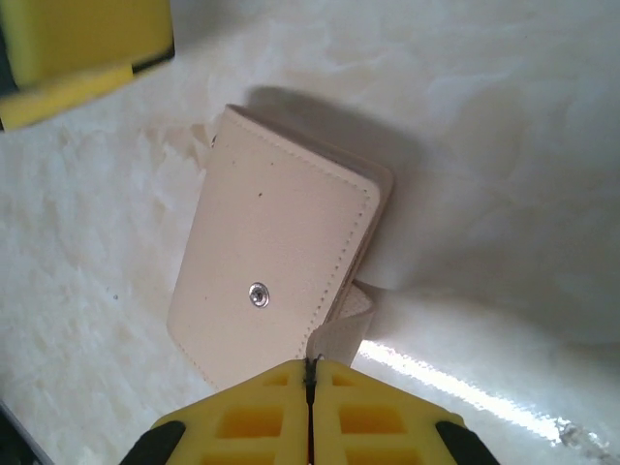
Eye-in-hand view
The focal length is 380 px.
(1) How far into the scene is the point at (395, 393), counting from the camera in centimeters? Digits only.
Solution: 7.2
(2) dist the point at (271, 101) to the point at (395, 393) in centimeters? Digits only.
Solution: 11.7
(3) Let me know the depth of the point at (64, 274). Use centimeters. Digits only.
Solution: 26.6
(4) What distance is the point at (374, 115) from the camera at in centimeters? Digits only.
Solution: 12.6
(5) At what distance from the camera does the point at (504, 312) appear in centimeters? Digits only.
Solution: 11.0
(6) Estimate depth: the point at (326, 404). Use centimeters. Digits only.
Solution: 6.9
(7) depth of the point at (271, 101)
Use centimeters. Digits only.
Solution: 14.9
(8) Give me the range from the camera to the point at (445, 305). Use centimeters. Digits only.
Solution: 12.0
